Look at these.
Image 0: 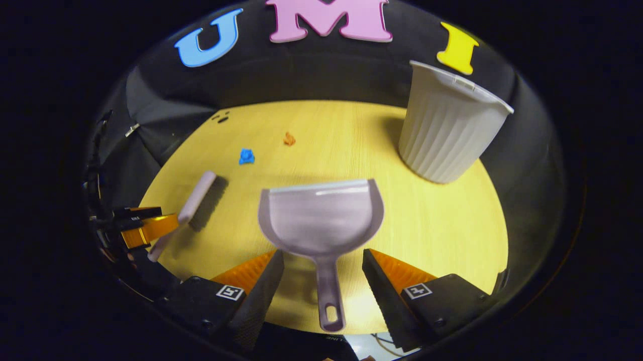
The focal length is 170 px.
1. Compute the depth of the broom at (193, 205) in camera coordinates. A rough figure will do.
23 centimeters.
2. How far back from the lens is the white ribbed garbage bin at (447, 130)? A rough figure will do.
19 centimeters.
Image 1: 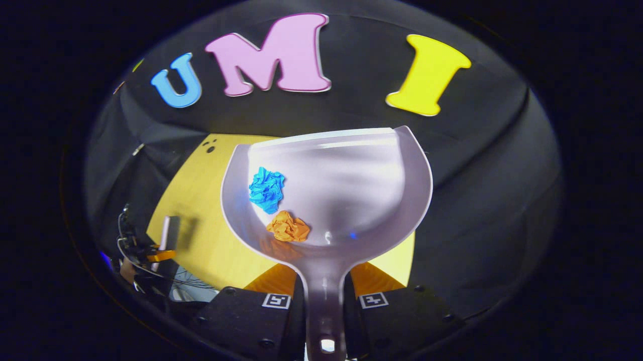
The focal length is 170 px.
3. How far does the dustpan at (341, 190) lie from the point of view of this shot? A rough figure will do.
17 centimeters.
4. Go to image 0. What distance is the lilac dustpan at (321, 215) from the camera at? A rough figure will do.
27 centimeters.
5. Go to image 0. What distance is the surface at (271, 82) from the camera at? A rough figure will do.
50 centimeters.
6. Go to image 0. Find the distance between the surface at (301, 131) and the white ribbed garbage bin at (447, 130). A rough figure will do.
37 centimeters.
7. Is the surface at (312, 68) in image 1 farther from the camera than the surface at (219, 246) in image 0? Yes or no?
Yes.
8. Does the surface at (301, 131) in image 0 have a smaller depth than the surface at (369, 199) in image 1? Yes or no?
No.
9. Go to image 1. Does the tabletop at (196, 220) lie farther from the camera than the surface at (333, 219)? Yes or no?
Yes.
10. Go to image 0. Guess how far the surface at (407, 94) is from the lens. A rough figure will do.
46 centimeters.
